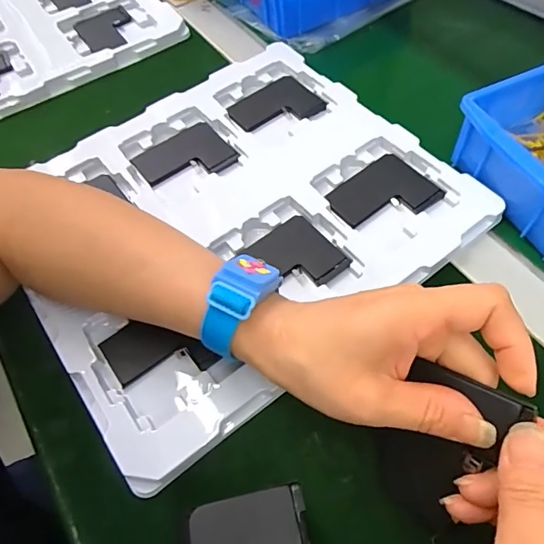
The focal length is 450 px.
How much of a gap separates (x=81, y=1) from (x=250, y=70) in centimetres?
24.2

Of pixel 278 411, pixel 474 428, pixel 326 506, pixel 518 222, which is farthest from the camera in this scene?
pixel 518 222

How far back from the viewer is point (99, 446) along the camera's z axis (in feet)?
0.892

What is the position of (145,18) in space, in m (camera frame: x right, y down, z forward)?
(-0.143, -0.286, 0.504)

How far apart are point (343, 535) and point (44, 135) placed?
0.443 m

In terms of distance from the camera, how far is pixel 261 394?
278mm

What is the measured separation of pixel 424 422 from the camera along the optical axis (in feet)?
0.637

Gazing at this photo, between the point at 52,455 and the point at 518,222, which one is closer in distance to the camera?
the point at 52,455

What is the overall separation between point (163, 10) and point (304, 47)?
0.561 ft

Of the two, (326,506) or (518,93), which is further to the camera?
(518,93)

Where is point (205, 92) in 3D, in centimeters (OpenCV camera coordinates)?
(-6.3, -17.0, 42.2)

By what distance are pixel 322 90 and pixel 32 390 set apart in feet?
1.139

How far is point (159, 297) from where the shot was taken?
0.251 m

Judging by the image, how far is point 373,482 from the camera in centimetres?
25.4

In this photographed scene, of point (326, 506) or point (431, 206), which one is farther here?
point (431, 206)

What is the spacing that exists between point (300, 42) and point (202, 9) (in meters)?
0.143

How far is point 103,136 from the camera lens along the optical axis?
1.300ft

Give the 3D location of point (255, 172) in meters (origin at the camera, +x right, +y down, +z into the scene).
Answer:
(-0.014, -0.083, 0.373)

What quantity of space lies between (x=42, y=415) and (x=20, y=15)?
0.464 meters

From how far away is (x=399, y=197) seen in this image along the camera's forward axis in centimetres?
35.5

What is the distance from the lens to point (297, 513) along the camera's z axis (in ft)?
0.751

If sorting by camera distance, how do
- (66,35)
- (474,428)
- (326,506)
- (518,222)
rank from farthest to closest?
(66,35)
(518,222)
(326,506)
(474,428)

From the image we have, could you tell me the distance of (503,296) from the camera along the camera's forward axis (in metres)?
0.187
